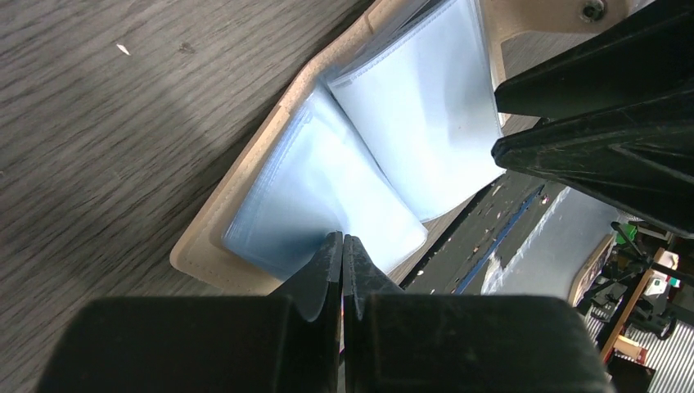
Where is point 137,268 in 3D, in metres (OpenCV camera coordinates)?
(-0.063, 0.021, 0.105)

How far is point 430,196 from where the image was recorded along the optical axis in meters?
0.16

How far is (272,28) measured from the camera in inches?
4.24

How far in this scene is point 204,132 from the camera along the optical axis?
0.10 meters

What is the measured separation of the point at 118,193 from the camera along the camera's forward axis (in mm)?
95

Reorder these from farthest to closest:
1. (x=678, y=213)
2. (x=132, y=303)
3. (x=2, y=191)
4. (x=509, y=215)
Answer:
(x=509, y=215), (x=678, y=213), (x=2, y=191), (x=132, y=303)

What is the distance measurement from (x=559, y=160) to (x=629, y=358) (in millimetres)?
3019

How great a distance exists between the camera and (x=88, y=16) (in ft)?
0.26

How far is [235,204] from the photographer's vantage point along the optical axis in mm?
113

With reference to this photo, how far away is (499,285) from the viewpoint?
32.8 cm

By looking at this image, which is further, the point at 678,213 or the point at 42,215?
the point at 678,213

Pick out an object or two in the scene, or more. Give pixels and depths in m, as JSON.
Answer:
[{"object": "pale-blue sleeve page", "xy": [311, 188], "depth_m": 0.126}]

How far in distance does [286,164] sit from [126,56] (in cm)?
5.2

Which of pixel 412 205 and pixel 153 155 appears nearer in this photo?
pixel 153 155

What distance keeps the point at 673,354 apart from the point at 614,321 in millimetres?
1366

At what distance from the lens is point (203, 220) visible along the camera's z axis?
10.9cm

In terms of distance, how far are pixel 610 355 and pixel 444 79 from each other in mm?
3034

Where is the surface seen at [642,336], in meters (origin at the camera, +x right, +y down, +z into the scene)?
(2.251, 1.060, 2.661)
